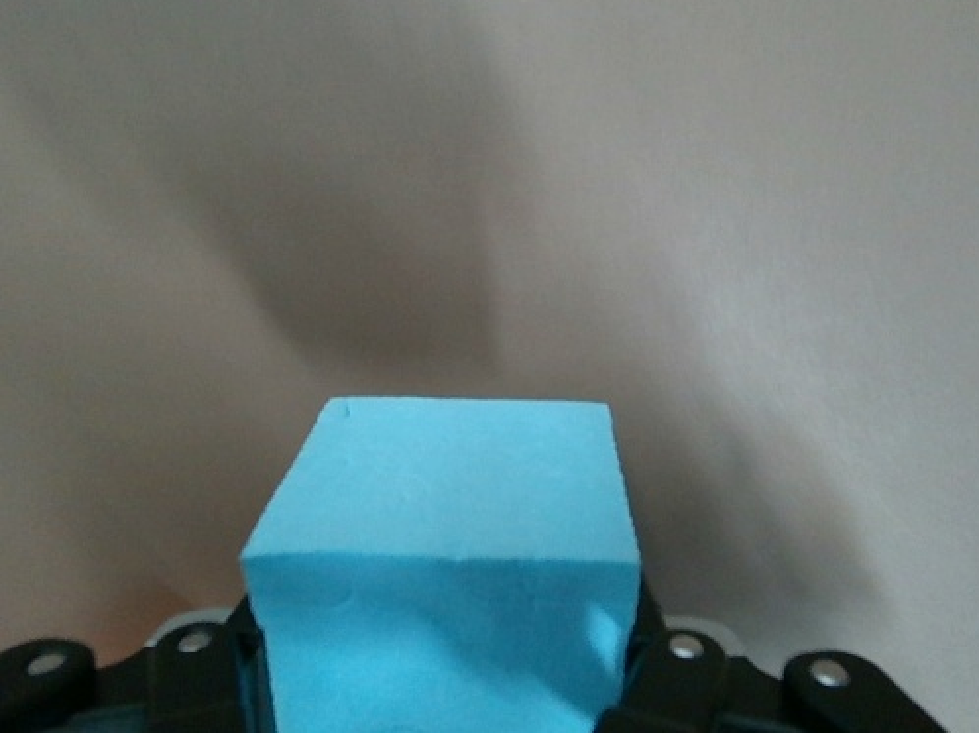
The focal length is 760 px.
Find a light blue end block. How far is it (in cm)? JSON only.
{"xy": [439, 561], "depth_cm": 11.1}
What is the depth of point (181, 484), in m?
0.28
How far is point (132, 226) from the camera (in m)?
0.25
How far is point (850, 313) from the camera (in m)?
0.25
